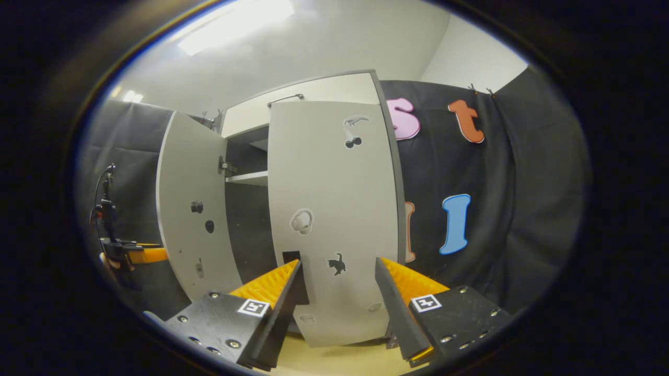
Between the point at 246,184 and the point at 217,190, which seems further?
the point at 246,184

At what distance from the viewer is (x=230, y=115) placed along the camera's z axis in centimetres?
44.3

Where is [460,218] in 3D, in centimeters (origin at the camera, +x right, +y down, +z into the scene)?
(56.3, 13.7, 58.8)

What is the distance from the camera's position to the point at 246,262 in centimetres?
49.8

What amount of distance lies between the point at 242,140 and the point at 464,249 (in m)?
1.083

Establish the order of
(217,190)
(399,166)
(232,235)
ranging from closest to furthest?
(399,166) → (217,190) → (232,235)

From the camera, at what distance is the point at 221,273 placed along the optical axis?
0.358 meters

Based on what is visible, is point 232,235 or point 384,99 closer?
point 384,99

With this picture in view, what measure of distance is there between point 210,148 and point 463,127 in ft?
3.361

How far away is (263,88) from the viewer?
1345 mm

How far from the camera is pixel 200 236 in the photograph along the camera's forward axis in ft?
1.069

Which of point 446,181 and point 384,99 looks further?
point 446,181

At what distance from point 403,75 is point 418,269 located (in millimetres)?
2417

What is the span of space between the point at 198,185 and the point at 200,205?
6.2 centimetres

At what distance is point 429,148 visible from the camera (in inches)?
24.05

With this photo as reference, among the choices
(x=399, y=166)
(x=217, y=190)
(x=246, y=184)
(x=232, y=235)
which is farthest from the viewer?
(x=246, y=184)

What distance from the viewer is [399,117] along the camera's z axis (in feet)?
2.068

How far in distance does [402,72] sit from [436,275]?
2.420m

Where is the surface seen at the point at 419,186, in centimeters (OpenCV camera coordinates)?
(34.8, -2.3, 62.3)

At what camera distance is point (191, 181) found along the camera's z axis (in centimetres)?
31.7

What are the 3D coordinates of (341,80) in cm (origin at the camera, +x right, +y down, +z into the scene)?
(1.9, -36.0, 37.9)

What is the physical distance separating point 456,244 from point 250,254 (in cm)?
88.3

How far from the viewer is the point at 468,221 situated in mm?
580
